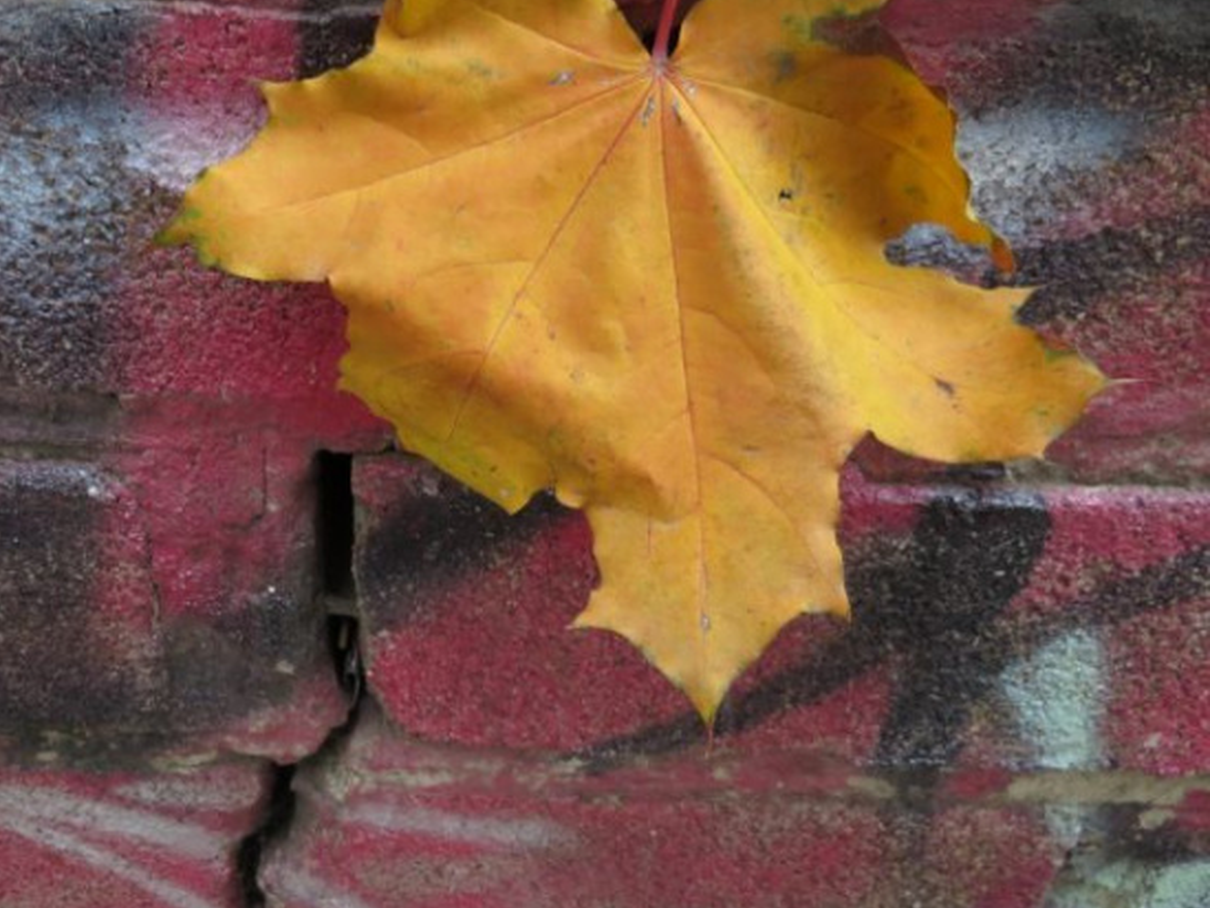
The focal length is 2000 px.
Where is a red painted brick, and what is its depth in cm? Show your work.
Location: (635, 880)
Opposite edges: (272, 867), (1045, 887)
Span in pixels = sqrt((1045 - 272)^2 + (887 - 867)^2) = 773 px
Actual span ≈ 14.4 cm
Distance = focal length * actual span / span in pixels = 2000 * 14.4 / 773 = 37.3 cm
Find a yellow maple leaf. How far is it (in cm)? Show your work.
Location: (646, 269)
Opposite edges: (276, 84), (1036, 455)
Span in pixels = sqrt((1036 - 276)^2 + (455 - 84)^2) = 846 px
Actual span ≈ 12.2 cm
Distance = focal length * actual span / span in pixels = 2000 * 12.2 / 846 = 28.8 cm
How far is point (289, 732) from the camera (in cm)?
36.3
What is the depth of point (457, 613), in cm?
34.7
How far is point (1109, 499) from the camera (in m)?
0.332
